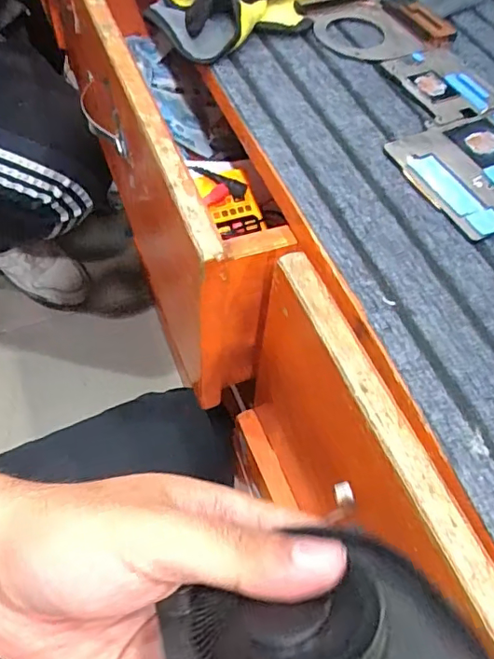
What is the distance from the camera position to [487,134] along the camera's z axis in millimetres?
370

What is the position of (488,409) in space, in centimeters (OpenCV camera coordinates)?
(11.8, 3.9, 26.0)

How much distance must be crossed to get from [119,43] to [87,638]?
40.3cm

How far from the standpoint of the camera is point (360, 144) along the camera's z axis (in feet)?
1.196

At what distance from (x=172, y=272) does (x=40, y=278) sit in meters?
0.269

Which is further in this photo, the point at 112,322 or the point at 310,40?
the point at 112,322

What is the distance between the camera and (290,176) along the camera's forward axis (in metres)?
0.342

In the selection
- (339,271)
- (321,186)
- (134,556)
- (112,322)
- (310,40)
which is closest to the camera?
(134,556)

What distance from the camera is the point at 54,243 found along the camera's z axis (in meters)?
1.197

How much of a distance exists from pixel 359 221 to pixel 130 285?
36.06 inches

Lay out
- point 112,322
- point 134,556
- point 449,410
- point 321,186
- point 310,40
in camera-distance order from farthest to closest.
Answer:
point 112,322, point 310,40, point 321,186, point 449,410, point 134,556

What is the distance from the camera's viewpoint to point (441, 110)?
1.253 ft

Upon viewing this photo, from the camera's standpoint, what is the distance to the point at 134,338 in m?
1.179

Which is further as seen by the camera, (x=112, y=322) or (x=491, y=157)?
(x=112, y=322)

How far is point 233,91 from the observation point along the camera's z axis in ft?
1.271

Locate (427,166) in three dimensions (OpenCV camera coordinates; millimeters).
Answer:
(121, -109, 353)

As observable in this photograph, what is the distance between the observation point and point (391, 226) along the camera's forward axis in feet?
1.061

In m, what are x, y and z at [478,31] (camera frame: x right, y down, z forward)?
(0.208, -0.268, 0.470)

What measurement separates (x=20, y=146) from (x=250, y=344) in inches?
17.19

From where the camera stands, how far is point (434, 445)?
0.254 meters

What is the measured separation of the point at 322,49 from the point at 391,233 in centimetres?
20.8

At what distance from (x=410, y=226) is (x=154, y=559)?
0.242 meters

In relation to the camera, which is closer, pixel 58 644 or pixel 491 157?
pixel 58 644
